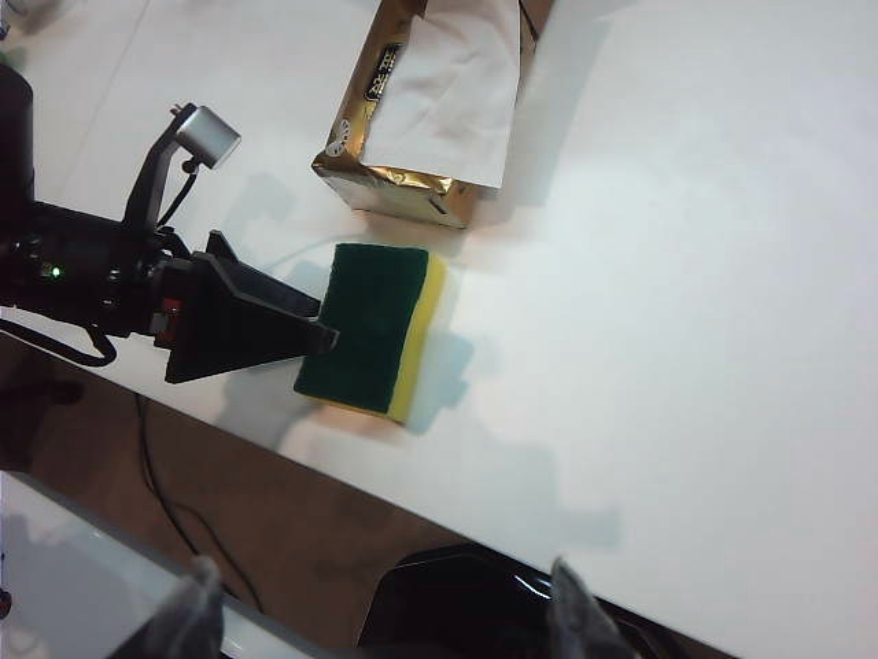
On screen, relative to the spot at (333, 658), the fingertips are higher.
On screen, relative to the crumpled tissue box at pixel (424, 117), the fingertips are lower.
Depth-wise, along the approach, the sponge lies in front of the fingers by 10.3 in.
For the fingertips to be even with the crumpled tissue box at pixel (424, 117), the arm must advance 12.6 in.
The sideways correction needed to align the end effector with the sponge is 1.7 in left.
